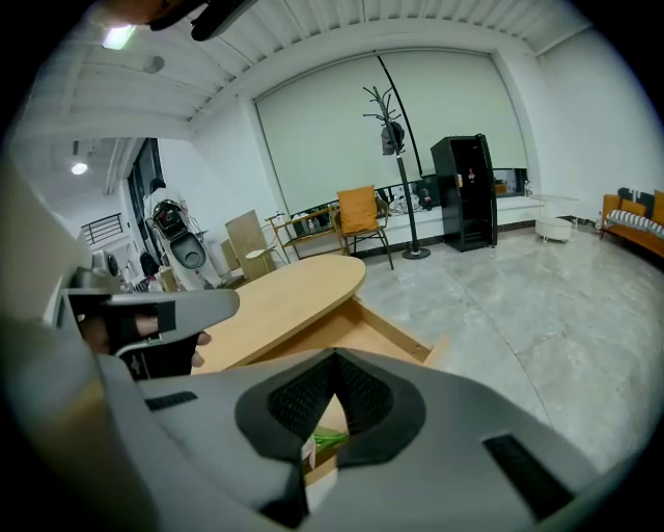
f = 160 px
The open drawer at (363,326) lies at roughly 409 mm from the camera.
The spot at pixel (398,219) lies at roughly 1691 mm from the camera.
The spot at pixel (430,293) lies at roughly 938 mm from the camera.
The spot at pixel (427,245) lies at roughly 1677 mm from the camera.
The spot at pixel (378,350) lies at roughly 343 mm from the camera.
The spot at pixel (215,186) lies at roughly 1840 mm from the camera.
